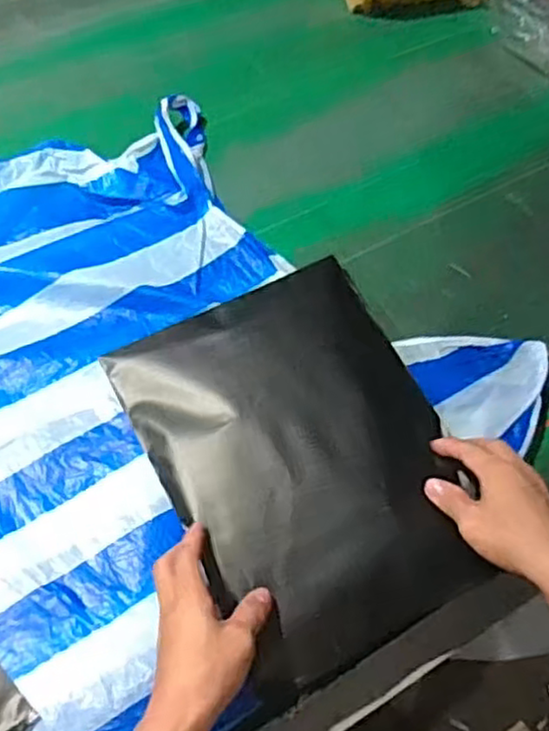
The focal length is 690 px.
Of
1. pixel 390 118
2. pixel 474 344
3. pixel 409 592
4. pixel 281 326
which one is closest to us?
pixel 409 592

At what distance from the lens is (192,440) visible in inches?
23.53

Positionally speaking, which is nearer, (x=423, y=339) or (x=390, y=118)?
(x=423, y=339)

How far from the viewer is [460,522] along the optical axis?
1.755 feet

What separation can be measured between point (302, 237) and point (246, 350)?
21.3 centimetres

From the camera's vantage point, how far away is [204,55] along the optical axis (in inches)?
38.57

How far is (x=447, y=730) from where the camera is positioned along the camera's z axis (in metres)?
1.280

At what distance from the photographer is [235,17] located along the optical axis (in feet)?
3.324

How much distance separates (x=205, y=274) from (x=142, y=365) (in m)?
0.176

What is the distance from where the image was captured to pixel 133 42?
0.997 meters

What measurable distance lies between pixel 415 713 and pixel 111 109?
116.3 centimetres

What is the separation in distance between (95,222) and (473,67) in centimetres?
55.8

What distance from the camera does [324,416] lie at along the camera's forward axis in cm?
61.8

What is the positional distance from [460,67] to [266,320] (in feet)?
1.771

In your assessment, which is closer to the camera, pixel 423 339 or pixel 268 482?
pixel 268 482

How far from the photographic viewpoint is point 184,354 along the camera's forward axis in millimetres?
638

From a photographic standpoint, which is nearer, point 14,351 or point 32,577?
point 32,577

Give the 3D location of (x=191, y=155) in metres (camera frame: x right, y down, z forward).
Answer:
(-0.100, -0.248, 0.847)

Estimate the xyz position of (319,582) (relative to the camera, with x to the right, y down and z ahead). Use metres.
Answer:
(0.036, 0.175, 0.545)

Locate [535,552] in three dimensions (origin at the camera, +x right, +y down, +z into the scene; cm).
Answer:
(18.6, 13.4, 49.4)

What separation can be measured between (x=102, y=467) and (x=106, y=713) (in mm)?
218

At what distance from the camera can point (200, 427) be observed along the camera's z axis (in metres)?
0.603

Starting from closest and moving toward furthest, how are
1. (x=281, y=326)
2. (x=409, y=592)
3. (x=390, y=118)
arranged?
1. (x=409, y=592)
2. (x=281, y=326)
3. (x=390, y=118)
